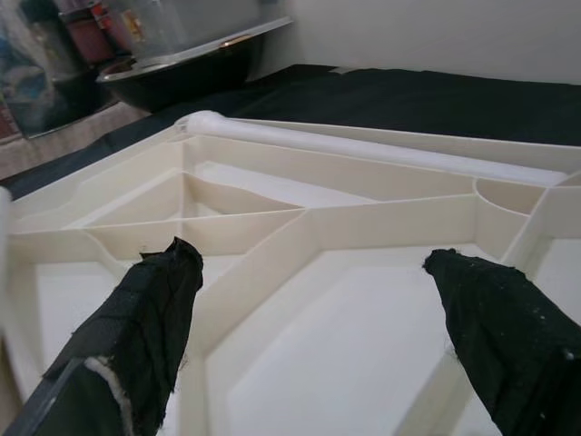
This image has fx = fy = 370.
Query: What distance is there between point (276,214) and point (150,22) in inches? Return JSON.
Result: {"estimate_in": 24.2}
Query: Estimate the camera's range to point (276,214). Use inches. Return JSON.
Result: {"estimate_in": 9.0}
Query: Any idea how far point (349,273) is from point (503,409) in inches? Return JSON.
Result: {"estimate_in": 5.2}
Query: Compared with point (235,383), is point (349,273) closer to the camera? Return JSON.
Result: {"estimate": false}
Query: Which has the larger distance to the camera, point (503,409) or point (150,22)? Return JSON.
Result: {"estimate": "point (150,22)"}
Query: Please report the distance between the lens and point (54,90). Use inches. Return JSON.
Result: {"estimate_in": 34.5}
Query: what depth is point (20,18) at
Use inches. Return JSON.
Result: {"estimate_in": 32.3}
